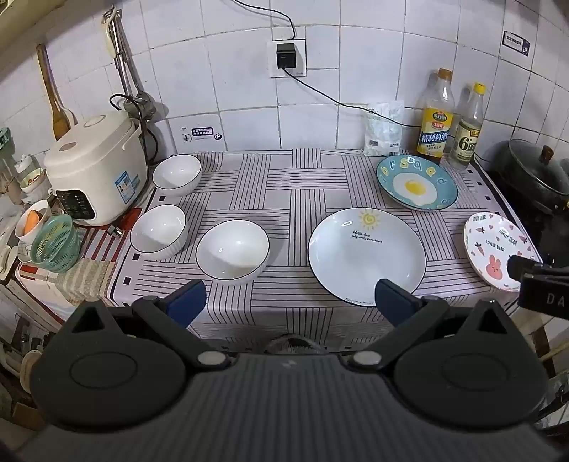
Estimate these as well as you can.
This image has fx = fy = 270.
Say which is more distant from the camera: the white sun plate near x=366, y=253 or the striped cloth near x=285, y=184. the striped cloth
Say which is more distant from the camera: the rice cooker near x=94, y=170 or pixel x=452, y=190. pixel x=452, y=190
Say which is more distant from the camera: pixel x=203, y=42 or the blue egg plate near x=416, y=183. the blue egg plate near x=416, y=183
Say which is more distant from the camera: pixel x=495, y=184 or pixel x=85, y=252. pixel x=495, y=184
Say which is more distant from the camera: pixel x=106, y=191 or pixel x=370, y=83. pixel x=370, y=83
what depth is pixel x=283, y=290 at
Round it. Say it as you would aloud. forty-one centimetres
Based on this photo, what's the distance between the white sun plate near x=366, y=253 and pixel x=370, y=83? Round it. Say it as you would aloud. forty centimetres
